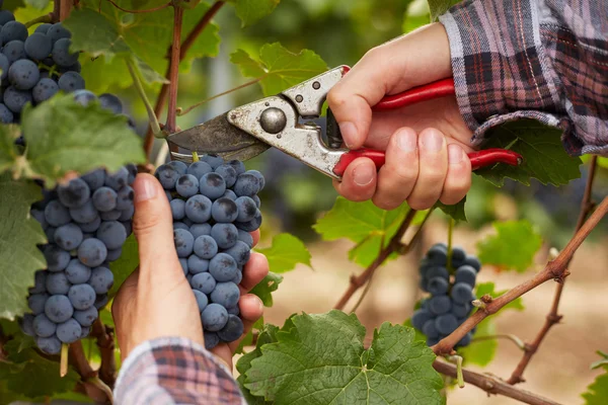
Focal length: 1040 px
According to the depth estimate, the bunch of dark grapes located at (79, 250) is 55 cm from the camera.
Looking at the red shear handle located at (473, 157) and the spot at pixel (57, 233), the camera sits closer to the spot at pixel (57, 233).
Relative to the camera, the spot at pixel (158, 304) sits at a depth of 56 cm.
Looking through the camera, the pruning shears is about 68 cm away.
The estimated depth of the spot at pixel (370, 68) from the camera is 67 cm.
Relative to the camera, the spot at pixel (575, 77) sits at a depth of 66 cm.
